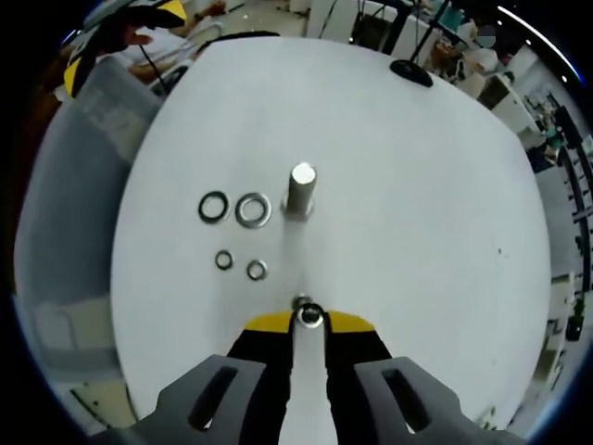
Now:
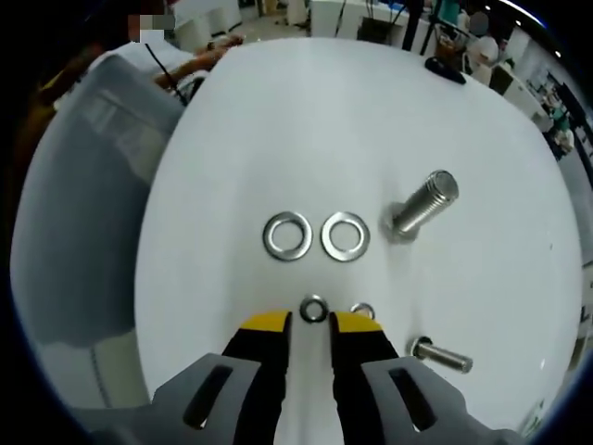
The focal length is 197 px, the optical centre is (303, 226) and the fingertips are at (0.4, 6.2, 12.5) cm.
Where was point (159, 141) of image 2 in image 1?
[141, 125]
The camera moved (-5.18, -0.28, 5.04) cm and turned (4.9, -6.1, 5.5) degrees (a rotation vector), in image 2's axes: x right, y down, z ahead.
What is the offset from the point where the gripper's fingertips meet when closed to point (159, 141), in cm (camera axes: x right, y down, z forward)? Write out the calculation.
Match in image 1: (141, 125)
Lens distortion: too large to triangulate
Estimated depth: about 18.9 cm
Right of the camera: about -18.8 cm
Down from the camera: about -11.2 cm
From the fingertips = (right, down, depth) - fingertips = (-18.8, -11.2, 18.9) - (0.4, 6.2, 12.5) = (-19.2, -17.4, 6.4) cm
Would the fingertips close on that exact spot? no
